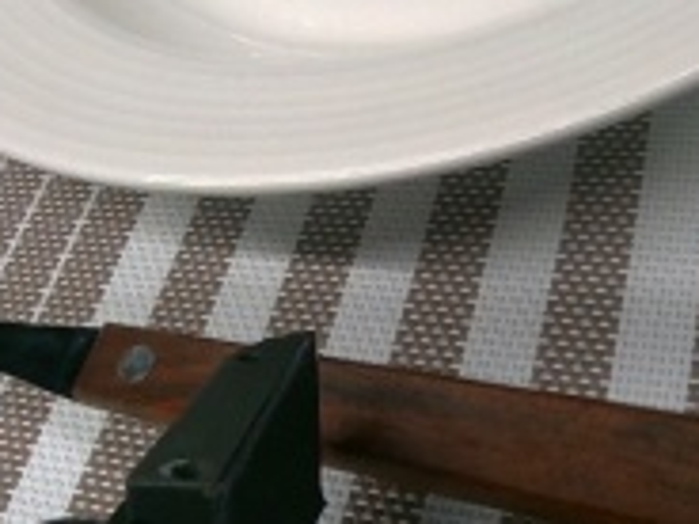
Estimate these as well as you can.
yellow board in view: no
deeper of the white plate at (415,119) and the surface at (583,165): the surface at (583,165)
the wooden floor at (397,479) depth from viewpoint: wooden floor not visible
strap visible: no
